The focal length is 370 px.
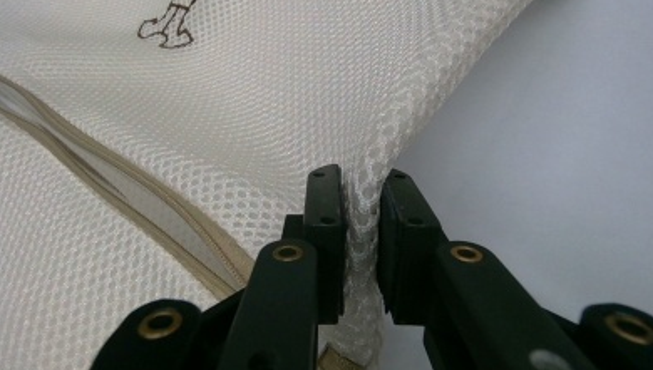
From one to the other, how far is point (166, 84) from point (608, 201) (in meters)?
0.204

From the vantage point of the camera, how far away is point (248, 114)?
17.2cm

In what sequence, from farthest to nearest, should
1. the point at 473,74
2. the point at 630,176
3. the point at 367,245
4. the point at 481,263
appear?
1. the point at 473,74
2. the point at 630,176
3. the point at 367,245
4. the point at 481,263

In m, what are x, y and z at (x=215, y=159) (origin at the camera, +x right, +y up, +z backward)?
(-0.045, 0.010, -0.146)

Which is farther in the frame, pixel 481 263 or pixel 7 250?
pixel 7 250

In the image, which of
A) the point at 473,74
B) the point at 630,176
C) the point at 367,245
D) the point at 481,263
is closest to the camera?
the point at 481,263

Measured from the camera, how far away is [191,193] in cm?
13.0

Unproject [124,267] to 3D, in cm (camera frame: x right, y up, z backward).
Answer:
(-6.8, -2.8, -12.2)

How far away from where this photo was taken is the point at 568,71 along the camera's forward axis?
0.163m

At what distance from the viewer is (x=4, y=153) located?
176 mm

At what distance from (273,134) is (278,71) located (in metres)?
0.039

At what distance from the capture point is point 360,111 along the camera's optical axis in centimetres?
15.3

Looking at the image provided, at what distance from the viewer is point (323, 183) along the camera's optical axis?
9.6 centimetres

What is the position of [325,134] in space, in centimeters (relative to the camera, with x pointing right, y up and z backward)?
(0.0, 2.1, -15.3)

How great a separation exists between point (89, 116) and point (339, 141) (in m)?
0.126

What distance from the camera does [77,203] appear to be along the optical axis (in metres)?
0.152

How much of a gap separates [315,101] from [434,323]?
117 mm

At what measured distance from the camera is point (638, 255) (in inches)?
4.77

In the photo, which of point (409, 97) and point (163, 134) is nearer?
point (409, 97)

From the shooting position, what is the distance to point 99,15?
0.229 m

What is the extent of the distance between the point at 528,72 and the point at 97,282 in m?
0.193

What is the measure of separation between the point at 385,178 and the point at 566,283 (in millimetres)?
76
